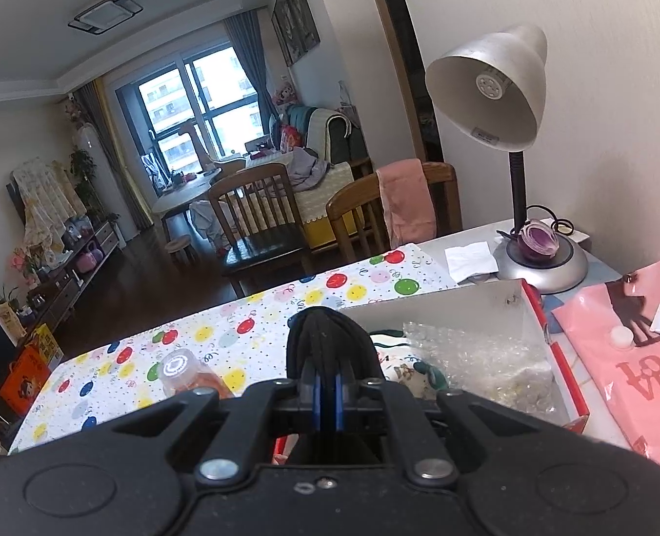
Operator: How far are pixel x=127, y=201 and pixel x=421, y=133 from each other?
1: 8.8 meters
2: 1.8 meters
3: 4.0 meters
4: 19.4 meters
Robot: 3: 4.0 meters
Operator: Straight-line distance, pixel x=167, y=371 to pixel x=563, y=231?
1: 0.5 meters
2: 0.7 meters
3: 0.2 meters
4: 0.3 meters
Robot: 2: 0.7 meters
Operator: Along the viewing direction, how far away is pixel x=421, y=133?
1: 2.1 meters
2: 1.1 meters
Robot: 1: 2.1 meters
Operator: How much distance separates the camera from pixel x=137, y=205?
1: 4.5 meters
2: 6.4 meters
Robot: 1: 4.5 meters
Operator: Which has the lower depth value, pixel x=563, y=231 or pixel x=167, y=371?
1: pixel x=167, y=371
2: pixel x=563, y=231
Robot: 1: pixel x=167, y=371
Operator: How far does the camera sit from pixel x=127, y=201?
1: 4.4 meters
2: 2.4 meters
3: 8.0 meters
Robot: 1: 4.4 meters
